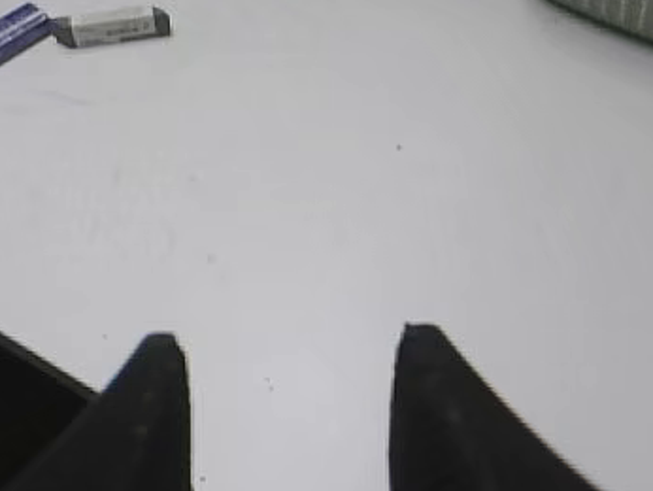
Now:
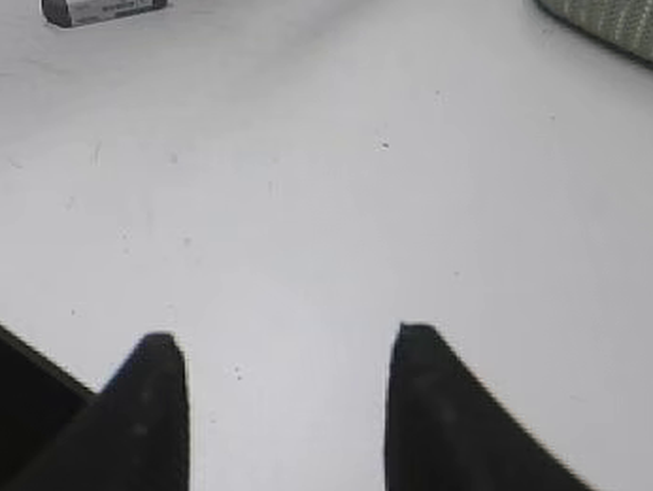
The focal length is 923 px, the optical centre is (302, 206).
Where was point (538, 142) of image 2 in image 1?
[550, 129]
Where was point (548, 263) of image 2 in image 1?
[568, 248]
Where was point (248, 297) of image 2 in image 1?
[271, 304]
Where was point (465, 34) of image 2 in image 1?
[469, 29]
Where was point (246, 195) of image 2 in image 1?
[262, 205]
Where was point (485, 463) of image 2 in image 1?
on the gripper
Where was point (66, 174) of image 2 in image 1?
[86, 198]
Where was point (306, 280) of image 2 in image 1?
[328, 283]
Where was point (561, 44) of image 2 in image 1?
[566, 30]
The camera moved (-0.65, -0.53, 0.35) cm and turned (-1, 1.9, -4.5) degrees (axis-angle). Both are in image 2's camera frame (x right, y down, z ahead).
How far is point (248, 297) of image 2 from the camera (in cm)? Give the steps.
In image 1: (271, 304)
Lens distortion: small
Corrected for the turn = (271, 304) rotated by (1, -1.9, 4.5) degrees = (233, 284)
Parallax in x = 233 - 248 = -15 px
Pixels from centre = 233 - 302 = -69 px
Depth = (focal length * move right - pixels from centre * move ahead) / parallax = (923 * (-0.65) - (-69) * 0.35) / (-15) = (-599.95 - (-24.15)) / (-15) = -575.8 / (-15) = 38.4 cm
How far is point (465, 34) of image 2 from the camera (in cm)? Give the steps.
In image 1: (469, 29)
Lens distortion: small
Corrected for the turn = (469, 29) rotated by (1, -1.9, 4.5) degrees = (452, 26)
Parallax in x = 452 - 465 = -13 px
Pixels from centre = 452 - 302 = 150 px
Depth = (focal length * move right - pixels from centre * move ahead) / parallax = (923 * (-0.65) - 150 * 0.35) / (-13) = (-599.95 - 52.5) / (-13) = -652.45 / (-13) = 50.2 cm
